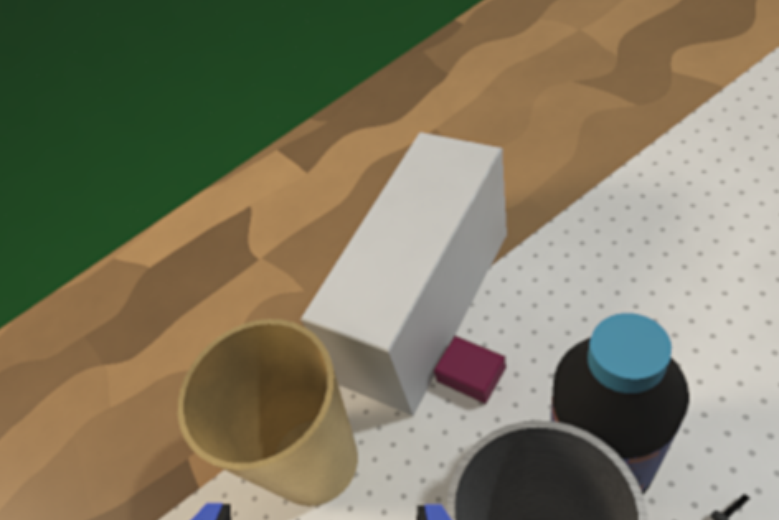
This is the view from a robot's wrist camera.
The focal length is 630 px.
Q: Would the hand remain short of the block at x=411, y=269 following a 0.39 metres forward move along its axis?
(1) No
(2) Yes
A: (1)
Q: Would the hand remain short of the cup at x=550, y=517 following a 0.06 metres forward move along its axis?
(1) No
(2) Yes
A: (2)
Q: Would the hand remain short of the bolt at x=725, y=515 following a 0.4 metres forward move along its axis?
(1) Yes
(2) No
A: (2)
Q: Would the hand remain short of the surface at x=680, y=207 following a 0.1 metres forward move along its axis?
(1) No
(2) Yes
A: (2)
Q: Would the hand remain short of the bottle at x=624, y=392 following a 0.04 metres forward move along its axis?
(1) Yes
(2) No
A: (1)
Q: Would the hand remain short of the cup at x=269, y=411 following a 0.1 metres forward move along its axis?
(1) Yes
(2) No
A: (1)
